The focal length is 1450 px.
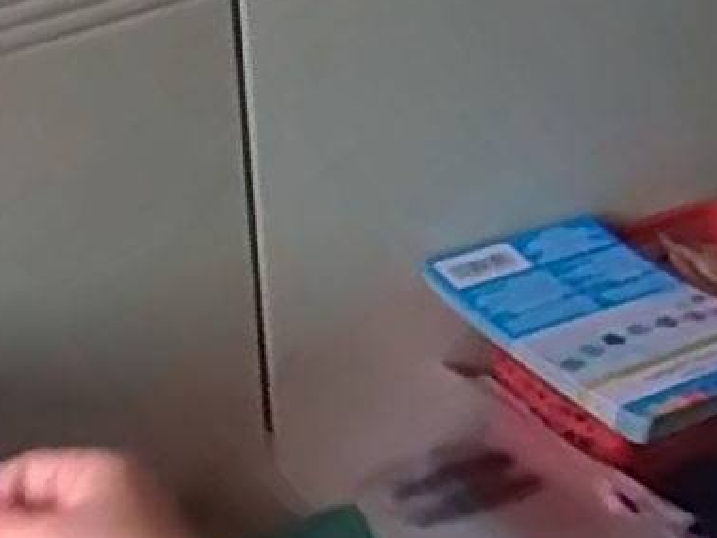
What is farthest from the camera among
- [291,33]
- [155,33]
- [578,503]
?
[291,33]

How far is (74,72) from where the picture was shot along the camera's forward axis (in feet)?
2.18

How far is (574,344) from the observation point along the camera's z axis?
752mm

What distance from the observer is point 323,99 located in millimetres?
989

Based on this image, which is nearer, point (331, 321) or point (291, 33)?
point (331, 321)

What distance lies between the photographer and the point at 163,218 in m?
0.71

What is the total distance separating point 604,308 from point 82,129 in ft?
0.97

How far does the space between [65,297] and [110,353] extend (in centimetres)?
3.9

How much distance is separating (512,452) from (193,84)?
10.73 inches

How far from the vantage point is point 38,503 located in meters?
0.53

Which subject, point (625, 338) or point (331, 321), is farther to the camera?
point (331, 321)

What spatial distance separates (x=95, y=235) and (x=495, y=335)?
0.22m

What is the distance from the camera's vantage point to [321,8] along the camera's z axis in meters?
0.97

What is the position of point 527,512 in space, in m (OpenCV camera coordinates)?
(0.090, 0.130, 0.774)

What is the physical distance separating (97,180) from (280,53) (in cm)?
31.5

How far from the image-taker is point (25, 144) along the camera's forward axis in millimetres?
671

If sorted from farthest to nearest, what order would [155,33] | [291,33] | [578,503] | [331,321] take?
[291,33]
[331,321]
[578,503]
[155,33]

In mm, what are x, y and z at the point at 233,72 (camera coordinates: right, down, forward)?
(-60, -93, 691)

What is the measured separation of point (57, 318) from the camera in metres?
0.70

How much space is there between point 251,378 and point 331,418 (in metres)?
0.12

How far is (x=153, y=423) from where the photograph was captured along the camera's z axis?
2.429 ft

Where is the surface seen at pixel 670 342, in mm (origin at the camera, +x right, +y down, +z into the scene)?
(161, 38, 756)

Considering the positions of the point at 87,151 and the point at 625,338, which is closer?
the point at 87,151
